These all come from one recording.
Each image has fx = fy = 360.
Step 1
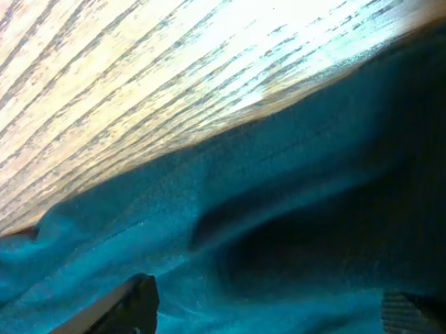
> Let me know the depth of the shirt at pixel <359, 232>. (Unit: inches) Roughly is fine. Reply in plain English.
The camera is 4 inches from the shirt at pixel <359, 232>.
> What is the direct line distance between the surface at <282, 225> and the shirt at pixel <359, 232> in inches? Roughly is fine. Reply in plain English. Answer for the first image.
My estimate is 1 inch.
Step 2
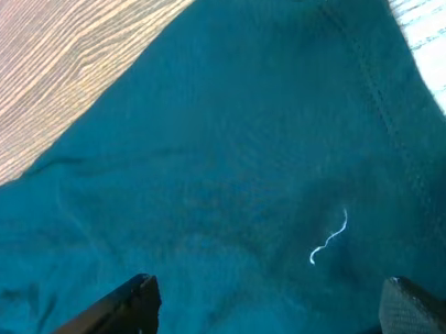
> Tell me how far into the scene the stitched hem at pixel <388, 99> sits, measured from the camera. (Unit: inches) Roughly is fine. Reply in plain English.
The camera is 6 inches from the stitched hem at pixel <388, 99>.
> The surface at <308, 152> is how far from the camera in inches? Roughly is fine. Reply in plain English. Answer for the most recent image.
Maybe 6 inches.
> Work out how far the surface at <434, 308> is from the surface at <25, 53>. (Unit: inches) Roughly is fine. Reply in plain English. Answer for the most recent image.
Estimated: 13 inches.
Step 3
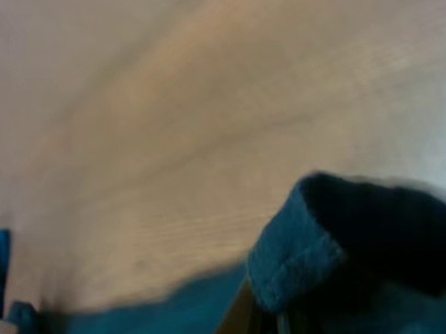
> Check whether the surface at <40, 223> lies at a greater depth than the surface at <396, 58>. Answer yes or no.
Yes
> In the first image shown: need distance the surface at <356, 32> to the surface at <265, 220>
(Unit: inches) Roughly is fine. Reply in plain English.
approx 3 inches
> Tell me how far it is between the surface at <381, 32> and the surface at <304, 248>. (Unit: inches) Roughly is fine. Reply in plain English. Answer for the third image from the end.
roughly 3 inches
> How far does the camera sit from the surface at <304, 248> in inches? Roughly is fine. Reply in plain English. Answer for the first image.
Roughly 5 inches.
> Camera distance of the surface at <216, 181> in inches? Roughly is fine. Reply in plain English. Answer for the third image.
12 inches from the camera.
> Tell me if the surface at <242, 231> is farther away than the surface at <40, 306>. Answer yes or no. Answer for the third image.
No
